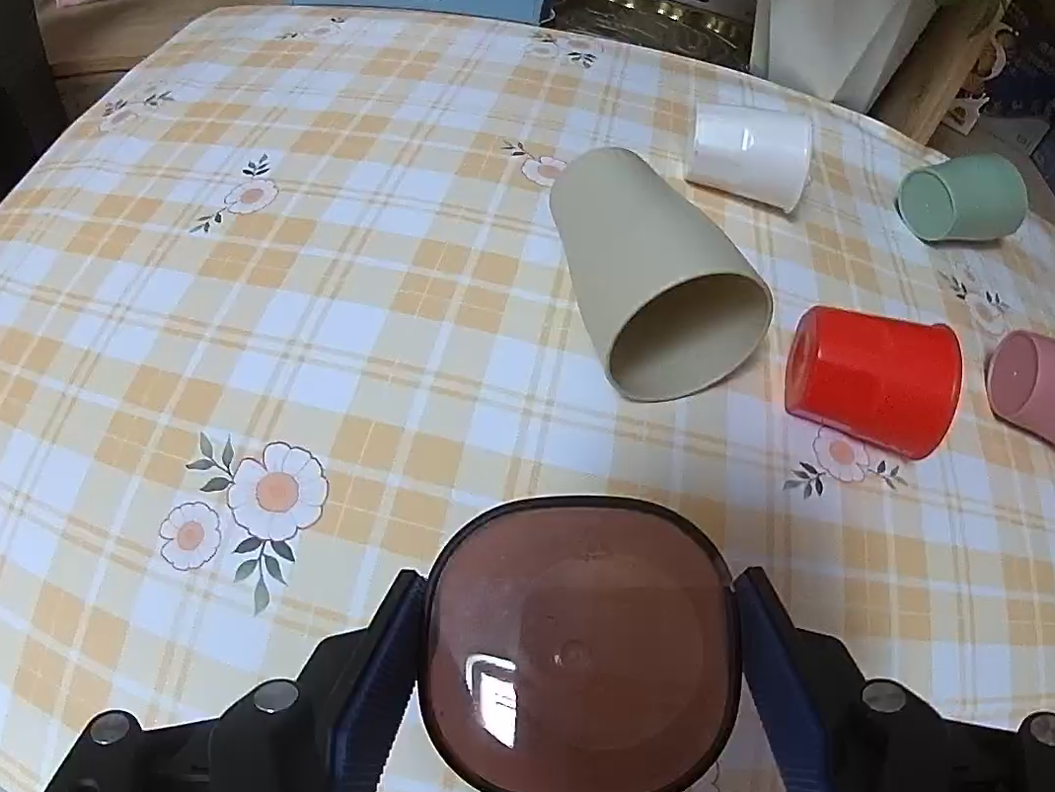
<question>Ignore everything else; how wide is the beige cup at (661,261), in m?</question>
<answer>0.063 m.</answer>
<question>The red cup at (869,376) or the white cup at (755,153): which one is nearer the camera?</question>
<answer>The red cup.</answer>
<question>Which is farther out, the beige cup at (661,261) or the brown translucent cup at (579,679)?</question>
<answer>The beige cup.</answer>
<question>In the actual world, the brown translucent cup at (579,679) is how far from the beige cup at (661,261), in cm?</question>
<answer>15.3 cm.</answer>
